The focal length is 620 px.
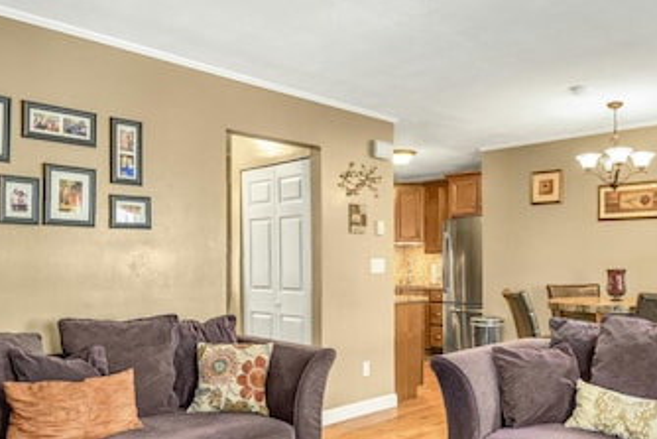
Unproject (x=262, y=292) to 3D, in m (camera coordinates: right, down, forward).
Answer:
(-0.55, 0.63, 5.25)

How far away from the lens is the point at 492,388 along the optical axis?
2744mm

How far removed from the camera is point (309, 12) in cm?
314

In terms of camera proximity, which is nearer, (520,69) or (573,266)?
(520,69)

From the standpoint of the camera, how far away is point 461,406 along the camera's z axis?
266cm

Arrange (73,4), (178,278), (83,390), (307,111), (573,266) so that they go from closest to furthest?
(83,390)
(73,4)
(178,278)
(307,111)
(573,266)

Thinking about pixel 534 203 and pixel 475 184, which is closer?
pixel 534 203

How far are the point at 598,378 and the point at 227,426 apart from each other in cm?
171

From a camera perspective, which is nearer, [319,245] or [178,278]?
[178,278]

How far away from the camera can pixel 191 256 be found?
3.91m

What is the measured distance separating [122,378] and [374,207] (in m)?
2.75

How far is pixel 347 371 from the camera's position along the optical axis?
15.6ft

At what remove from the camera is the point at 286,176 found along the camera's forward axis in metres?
5.05

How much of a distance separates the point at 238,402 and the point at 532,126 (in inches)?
150

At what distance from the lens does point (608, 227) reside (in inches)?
217

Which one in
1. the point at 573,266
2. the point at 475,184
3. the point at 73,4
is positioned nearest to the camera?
the point at 73,4

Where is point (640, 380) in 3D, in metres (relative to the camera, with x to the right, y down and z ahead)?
(1.36, 0.70, 2.55)

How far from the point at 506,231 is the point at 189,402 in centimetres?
410

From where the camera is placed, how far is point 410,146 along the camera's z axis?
6494 millimetres

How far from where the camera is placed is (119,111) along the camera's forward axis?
12.0 ft

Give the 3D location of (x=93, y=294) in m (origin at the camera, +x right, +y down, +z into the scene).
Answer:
(-1.28, 0.42, 3.47)

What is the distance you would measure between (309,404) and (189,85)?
213cm

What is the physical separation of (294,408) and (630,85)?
3191mm
